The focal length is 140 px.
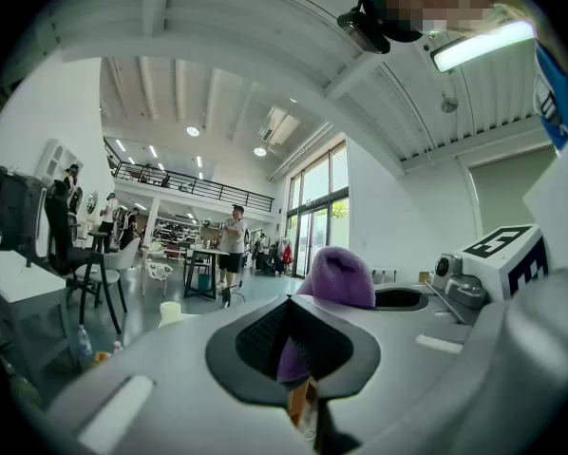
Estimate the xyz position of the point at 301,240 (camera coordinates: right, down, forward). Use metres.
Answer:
(0.639, 0.486, 5.176)

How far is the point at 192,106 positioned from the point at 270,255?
5.76m

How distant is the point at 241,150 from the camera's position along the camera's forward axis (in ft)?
18.28

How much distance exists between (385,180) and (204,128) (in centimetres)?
615.9

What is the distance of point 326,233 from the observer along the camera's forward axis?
4.16m

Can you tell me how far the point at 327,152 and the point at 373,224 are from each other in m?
3.22

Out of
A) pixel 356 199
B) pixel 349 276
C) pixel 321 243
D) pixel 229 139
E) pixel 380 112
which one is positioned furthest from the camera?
pixel 229 139

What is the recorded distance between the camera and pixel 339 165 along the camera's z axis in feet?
13.03

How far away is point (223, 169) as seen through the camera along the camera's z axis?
17.596ft

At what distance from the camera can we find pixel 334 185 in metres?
4.05

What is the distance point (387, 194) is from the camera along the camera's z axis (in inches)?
92.29

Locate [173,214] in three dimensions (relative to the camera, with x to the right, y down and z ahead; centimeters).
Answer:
(-434.9, -50.9, 485.9)

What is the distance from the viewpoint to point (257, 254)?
5274 mm

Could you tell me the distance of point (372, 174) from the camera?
8.675 feet

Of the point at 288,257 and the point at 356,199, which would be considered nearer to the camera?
the point at 356,199

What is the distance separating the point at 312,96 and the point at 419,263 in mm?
2682

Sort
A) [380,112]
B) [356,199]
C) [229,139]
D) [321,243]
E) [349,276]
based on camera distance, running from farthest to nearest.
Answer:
[229,139], [321,243], [356,199], [380,112], [349,276]

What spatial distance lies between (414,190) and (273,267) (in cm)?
458.5

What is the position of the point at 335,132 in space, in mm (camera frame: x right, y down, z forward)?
(1544, -2873, 3692)

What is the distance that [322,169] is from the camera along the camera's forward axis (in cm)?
467.9

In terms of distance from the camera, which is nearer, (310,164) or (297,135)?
(297,135)

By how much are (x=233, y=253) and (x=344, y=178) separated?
11.325 feet
